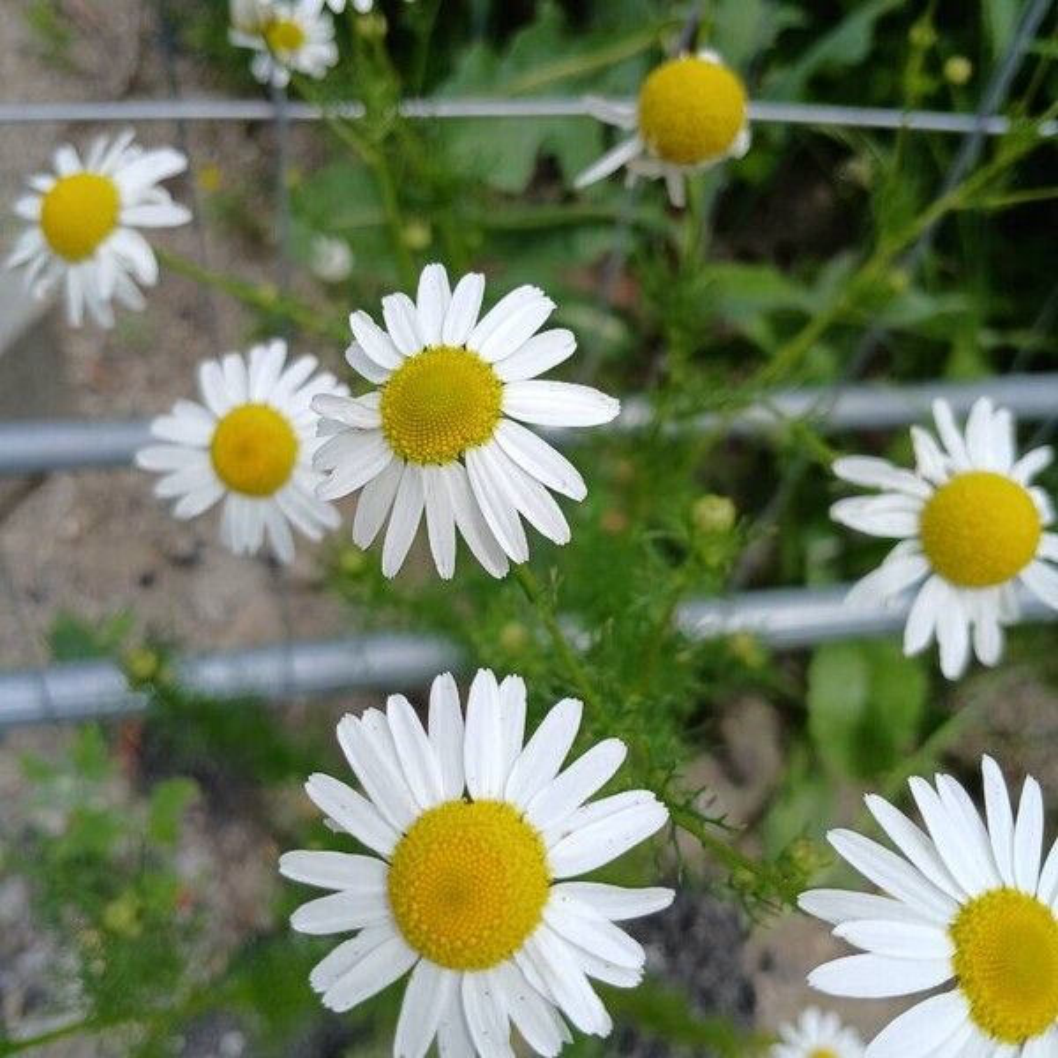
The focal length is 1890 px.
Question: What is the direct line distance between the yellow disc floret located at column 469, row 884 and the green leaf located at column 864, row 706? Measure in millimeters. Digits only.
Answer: 190

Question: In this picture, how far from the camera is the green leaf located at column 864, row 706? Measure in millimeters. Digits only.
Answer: 350

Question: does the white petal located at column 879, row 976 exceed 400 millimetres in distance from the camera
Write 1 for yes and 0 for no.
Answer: 0

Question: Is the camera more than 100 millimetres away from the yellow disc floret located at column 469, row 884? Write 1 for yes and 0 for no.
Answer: 1

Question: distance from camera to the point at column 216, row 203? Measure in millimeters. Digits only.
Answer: 431

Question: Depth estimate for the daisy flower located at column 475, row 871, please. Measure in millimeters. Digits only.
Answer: 173

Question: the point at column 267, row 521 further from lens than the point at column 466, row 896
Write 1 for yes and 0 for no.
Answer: 1

